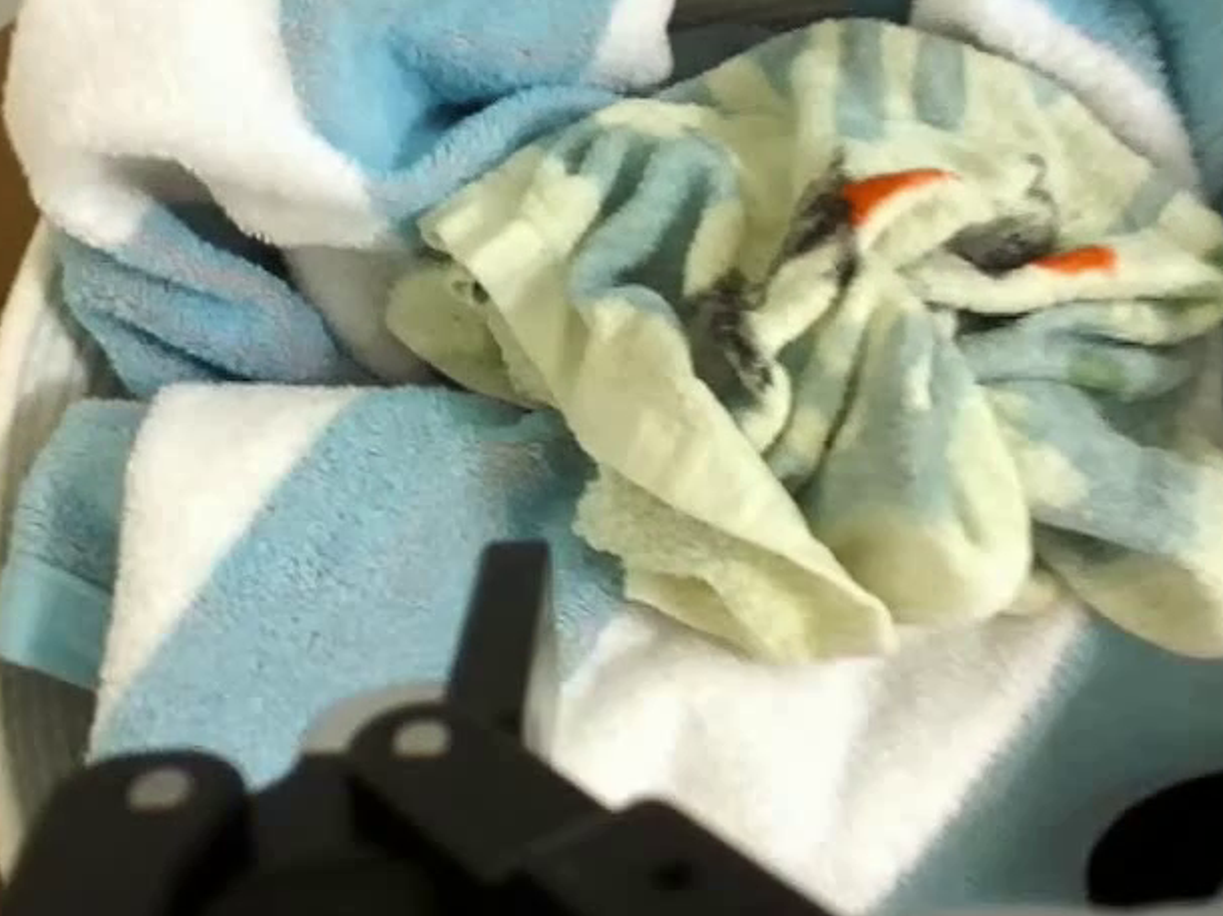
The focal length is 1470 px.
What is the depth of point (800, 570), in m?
0.32
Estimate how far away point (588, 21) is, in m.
0.37
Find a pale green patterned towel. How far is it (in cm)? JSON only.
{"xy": [841, 279], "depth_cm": 32.8}
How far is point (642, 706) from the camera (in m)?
0.32
